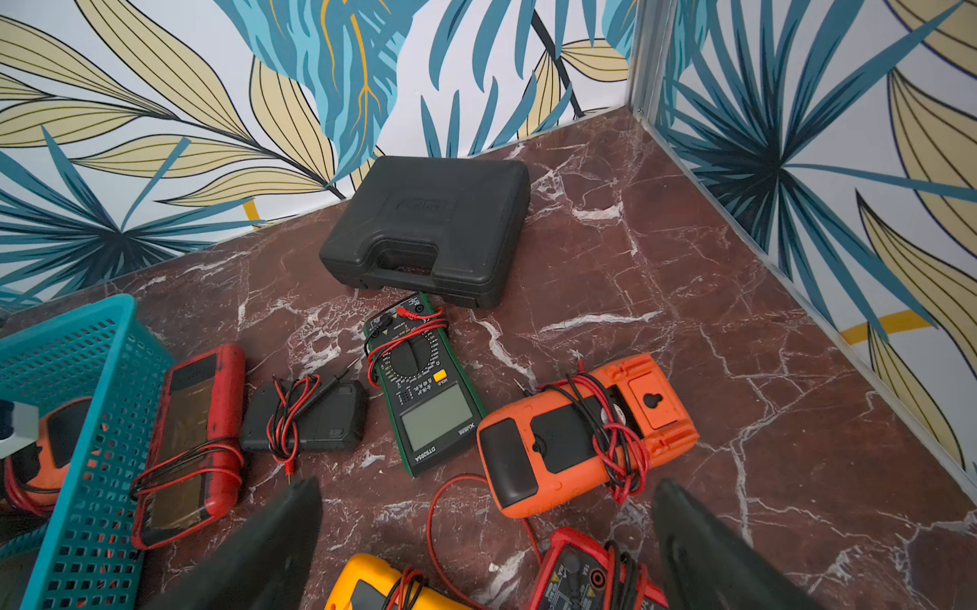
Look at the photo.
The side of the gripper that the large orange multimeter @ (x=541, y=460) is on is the right.
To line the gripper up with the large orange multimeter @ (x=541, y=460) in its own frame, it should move 0.05 m to the right and 0.14 m down.
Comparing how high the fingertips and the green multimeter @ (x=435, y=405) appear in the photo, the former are lower.
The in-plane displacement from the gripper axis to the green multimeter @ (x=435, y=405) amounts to 0.05 m to the left and 0.15 m down.
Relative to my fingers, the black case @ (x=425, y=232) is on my left.
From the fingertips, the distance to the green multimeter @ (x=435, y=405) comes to 0.25 m.
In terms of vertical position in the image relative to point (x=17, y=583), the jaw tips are further up.
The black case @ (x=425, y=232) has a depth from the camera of 0.41 m.
